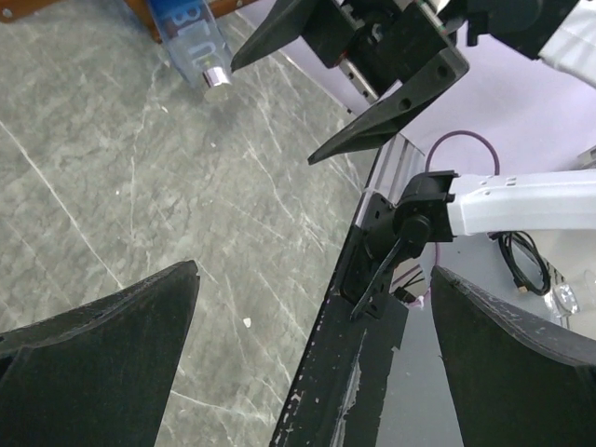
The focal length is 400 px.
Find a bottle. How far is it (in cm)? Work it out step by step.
Position in the image: (197, 47)
Endpoints: (170, 57), (220, 33)
Span in pixels = √((220 - 170)² + (57 - 33)²) = 55 px
Physical span ≈ 6.0 cm
Depth = focal length × physical span / span in pixels = 400 × 6.0 / 55 = 43.6 cm
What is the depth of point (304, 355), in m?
0.443
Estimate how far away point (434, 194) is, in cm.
46.7
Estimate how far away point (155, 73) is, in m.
0.483
